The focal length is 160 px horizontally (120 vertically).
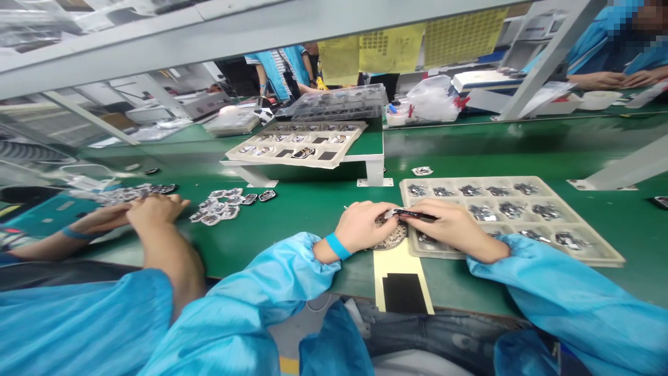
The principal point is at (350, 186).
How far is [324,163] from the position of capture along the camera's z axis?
308 millimetres

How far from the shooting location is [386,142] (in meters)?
0.760

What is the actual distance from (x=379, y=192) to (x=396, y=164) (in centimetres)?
43.5

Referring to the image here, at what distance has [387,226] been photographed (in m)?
0.277

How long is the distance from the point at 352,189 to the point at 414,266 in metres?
0.277

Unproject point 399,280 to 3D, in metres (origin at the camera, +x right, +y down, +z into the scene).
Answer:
(0.083, 0.212, 0.276)

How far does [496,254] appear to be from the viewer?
0.225 meters

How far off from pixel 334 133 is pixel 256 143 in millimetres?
206

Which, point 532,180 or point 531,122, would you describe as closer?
point 532,180

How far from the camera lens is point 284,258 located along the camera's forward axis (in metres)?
0.258

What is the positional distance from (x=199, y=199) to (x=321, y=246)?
49.3cm

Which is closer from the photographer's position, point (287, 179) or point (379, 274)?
point (379, 274)

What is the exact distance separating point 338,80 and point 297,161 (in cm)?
45.4

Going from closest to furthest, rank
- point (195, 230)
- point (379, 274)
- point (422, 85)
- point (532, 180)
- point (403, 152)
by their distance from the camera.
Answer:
1. point (379, 274)
2. point (532, 180)
3. point (195, 230)
4. point (422, 85)
5. point (403, 152)

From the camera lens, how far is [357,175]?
496 millimetres

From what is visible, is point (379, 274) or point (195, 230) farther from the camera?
point (195, 230)

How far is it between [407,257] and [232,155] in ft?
1.606

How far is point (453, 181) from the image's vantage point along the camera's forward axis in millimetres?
400

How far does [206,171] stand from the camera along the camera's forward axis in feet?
3.425

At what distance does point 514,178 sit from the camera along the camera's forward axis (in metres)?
0.378

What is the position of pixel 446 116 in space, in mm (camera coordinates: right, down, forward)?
(390, -379, 661)

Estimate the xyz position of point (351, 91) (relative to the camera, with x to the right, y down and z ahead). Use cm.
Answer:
(0.1, -42.6, 54.9)

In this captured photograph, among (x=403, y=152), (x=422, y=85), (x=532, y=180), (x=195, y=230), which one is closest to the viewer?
(x=532, y=180)
